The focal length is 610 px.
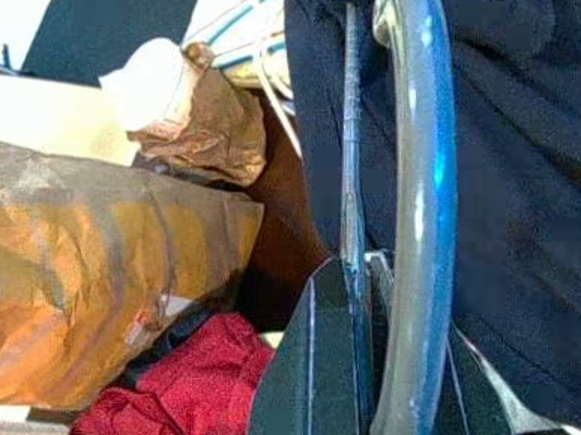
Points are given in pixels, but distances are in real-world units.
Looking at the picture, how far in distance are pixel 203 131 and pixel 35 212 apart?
0.571 feet

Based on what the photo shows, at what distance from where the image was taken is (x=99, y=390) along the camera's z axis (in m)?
0.429

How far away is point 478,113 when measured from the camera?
0.796 ft

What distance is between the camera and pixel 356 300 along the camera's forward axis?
0.089 m

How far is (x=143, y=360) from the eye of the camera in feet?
1.483

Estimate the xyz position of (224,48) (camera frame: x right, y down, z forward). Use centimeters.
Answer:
(-6.1, -15.7, 56.9)

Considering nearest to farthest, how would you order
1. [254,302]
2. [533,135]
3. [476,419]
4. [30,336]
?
[476,419] → [533,135] → [30,336] → [254,302]

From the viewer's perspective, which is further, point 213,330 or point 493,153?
point 213,330

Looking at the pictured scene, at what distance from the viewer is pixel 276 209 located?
55.0 cm

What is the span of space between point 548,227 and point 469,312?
2.60 inches

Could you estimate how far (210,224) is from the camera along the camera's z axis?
1.626 feet

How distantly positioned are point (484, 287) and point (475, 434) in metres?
0.207

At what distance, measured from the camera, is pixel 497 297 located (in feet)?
0.863

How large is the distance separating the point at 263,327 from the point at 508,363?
0.951ft

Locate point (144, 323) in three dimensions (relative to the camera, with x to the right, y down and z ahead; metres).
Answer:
(-0.101, 0.074, 0.436)

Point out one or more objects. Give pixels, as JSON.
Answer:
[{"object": "blue hanger", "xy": [412, 209]}]

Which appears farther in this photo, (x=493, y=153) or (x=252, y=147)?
(x=252, y=147)

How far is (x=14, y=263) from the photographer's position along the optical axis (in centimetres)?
35.7
